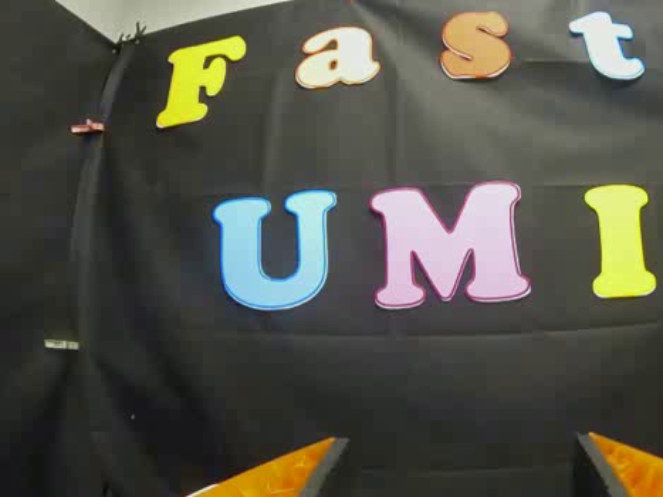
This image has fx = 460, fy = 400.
Point (192, 394) lies at roughly 46.7 inches from the camera.
Measured in 3D, the distance from point (426, 161) to point (154, 139) is 35.9 inches.
The image puts point (154, 139) at a depth of 57.4 inches.
